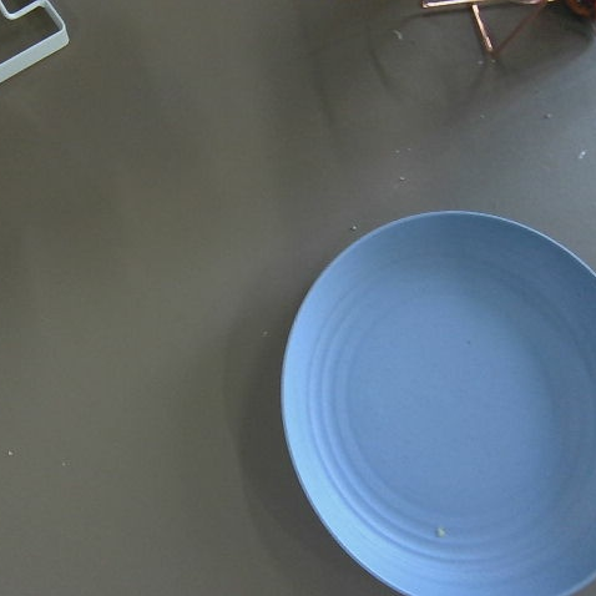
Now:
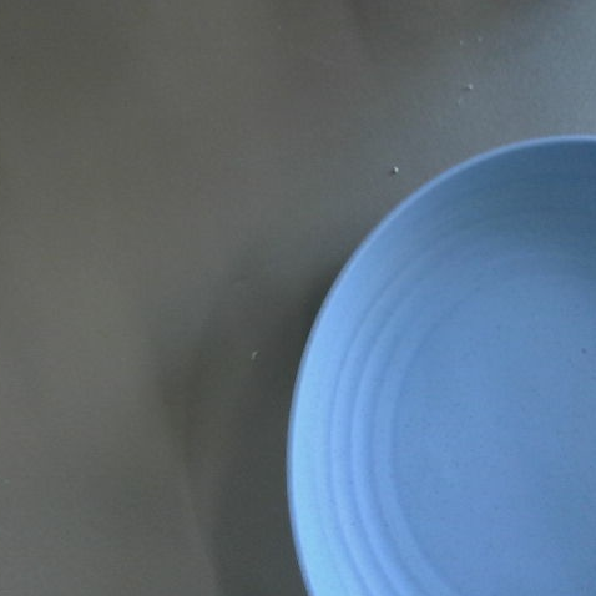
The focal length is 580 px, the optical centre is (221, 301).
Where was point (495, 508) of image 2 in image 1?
[410, 434]
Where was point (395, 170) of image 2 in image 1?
[354, 228]
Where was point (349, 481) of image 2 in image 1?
[319, 411]
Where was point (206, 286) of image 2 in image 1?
[237, 293]
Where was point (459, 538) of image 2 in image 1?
[387, 451]
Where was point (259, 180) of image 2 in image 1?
[271, 231]
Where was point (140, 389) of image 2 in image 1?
[196, 351]
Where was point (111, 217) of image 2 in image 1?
[183, 250]
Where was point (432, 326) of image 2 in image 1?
[373, 322]
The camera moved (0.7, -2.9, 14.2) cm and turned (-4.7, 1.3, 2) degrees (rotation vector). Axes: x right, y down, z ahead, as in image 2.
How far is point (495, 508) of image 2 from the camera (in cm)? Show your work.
Match in image 1: (410, 434)
Lens distortion: small
Without the rotation = (410, 434) rotated by (4.7, -1.3, -2) degrees = (396, 378)
Disparity in y = 378 - 508 = -130 px
Pixels from centre = 378 - 301 = 77 px
Depth = (focal length * move down - pixels from centre * move ahead) / disparity = (580 * (-2.9) - 77 * 14.2) / (-130) = (-1682 - 1093.4) / (-130) = -2775.4 / (-130) = 21.3 cm
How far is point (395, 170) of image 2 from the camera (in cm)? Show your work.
Match in image 1: (354, 228)
Lens distortion: small
Without the rotation = (354, 228) rotated by (4.7, -1.3, -2) degrees = (339, 175)
Disparity in x = 339 - 395 = -56 px
Pixels from centre = 339 - 221 = 118 px
Depth = (focal length * move right - pixels from centre * move ahead) / disparity = (580 * 0.7 - 118 * 14.2) / (-56) = (406 - 1675.6) / (-56) = -1269.6 / (-56) = 22.7 cm
